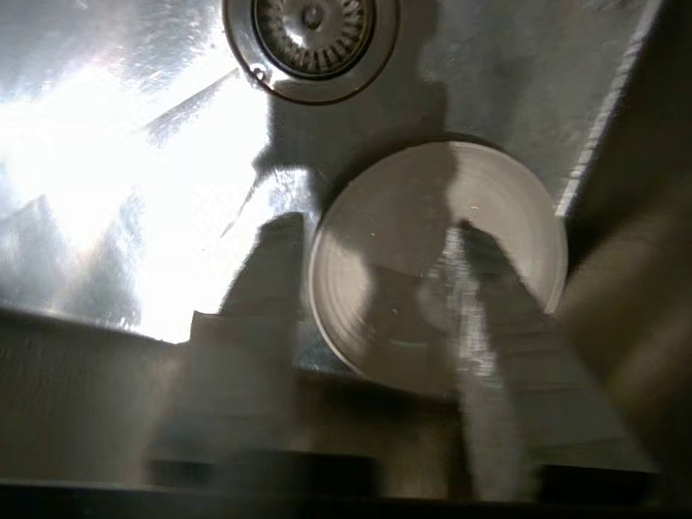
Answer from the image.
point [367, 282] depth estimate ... 356 millimeters.
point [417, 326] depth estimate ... 367 millimeters.
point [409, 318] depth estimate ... 366 millimeters.
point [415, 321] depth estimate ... 367 millimeters.
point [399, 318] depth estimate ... 365 millimeters.
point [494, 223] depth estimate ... 350 millimeters.
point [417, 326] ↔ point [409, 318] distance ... 10 millimeters.
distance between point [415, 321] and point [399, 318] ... 13 millimeters.
